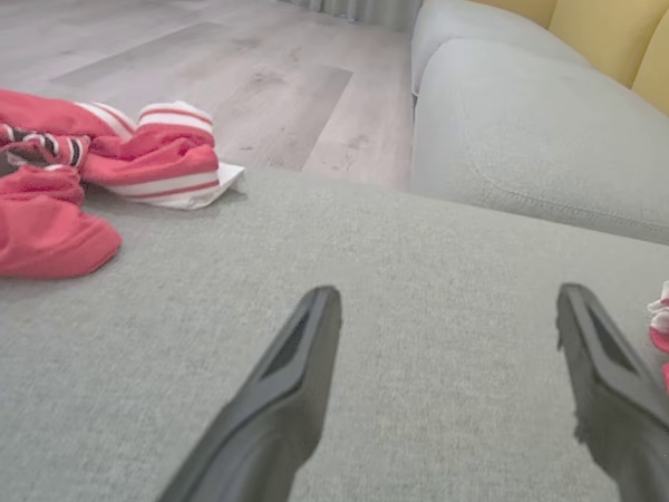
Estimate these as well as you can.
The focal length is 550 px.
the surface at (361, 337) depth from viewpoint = 279 millimeters.
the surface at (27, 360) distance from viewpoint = 250 millimeters.
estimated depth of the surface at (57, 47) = 1913 millimeters.
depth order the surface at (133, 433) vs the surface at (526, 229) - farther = The surface at (526, 229).
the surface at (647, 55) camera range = 1442 millimeters.
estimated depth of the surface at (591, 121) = 837 millimeters.
